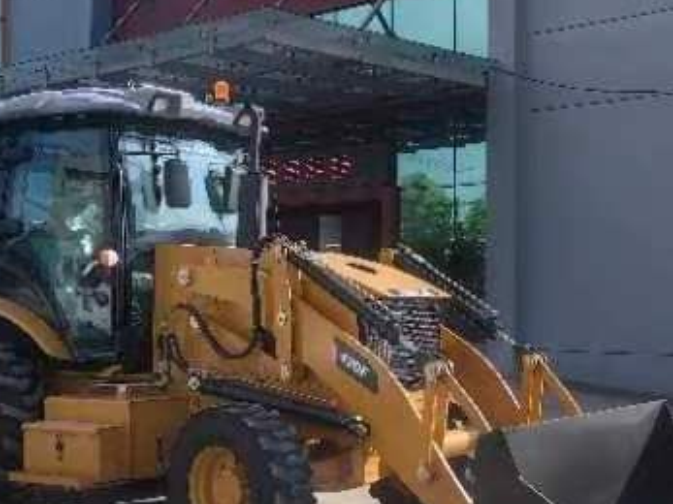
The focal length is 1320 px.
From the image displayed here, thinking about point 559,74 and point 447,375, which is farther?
point 559,74

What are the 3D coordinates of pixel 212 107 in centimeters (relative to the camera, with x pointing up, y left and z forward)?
(99, 85, 895)

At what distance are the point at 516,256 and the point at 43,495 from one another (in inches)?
444

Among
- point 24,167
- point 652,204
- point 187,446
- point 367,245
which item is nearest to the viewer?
point 187,446

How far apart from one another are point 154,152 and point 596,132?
1132 cm

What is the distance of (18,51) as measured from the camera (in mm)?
29940

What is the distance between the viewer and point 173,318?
8227mm

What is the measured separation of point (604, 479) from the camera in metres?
7.41

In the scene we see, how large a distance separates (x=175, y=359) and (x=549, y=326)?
38.9 ft

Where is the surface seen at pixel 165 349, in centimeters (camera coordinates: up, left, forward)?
(-62, 108, 827)

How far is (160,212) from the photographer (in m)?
8.57

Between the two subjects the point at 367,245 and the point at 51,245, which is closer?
the point at 51,245

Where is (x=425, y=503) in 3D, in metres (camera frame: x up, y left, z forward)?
(-1.35, -0.48, 7.13)

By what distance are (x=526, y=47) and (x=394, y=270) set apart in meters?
11.6

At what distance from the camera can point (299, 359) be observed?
7.67 m

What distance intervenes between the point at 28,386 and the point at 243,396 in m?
1.58

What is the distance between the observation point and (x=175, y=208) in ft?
28.3

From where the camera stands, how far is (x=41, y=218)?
8.73m

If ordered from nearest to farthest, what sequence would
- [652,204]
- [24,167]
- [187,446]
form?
[187,446] < [24,167] < [652,204]

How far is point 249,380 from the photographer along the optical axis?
7.86m

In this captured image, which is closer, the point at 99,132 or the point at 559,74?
the point at 99,132

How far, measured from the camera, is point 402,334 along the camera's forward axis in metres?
7.73

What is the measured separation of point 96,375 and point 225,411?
1521mm
